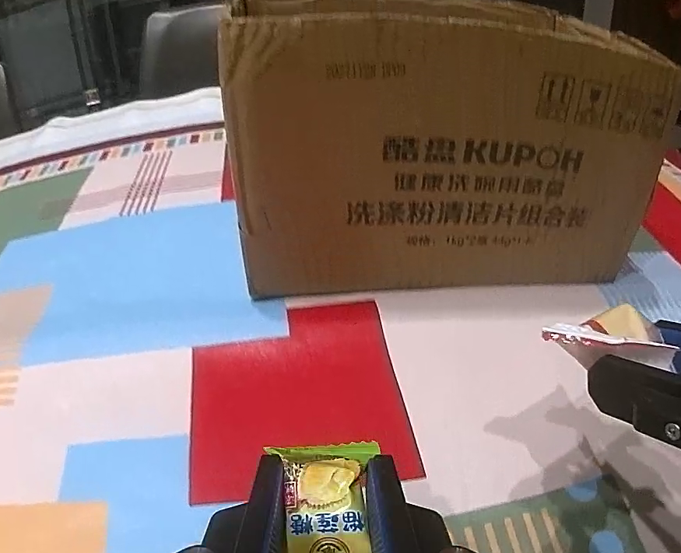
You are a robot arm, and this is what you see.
Query: Please give distance of the spot at column 401, row 415 from the spot at column 54, row 536. I need it in cm. Return JSON.
Result: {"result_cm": 16.2}
Query: Estimate how far from the lens the spot at column 331, row 1 is. I need it in cm. Return JSON.
Result: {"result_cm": 28.8}
Query: Tell me which of the spot at column 339, row 127 and the spot at column 384, row 273 sits nearer to the lens. Return JSON.
Result: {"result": "spot at column 339, row 127"}
Query: Depth to the spot at column 285, row 117, please. I need it in cm. Return JSON.
Result: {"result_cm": 19.6}
